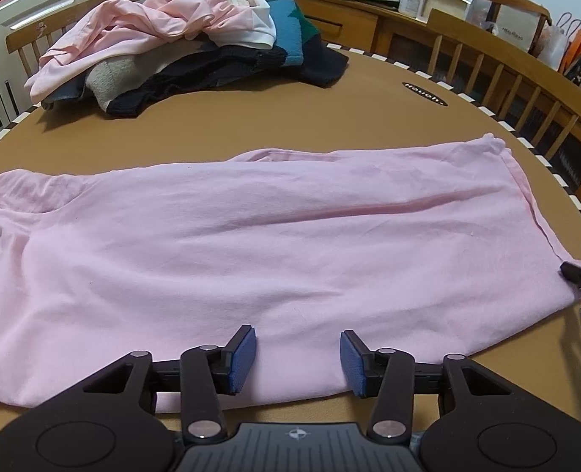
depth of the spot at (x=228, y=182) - 21 centimeters
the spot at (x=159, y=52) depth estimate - 34 centimeters
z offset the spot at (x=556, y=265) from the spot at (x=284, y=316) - 5 centimeters
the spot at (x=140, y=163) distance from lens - 26 centimeters
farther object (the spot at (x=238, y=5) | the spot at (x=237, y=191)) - the spot at (x=238, y=5)
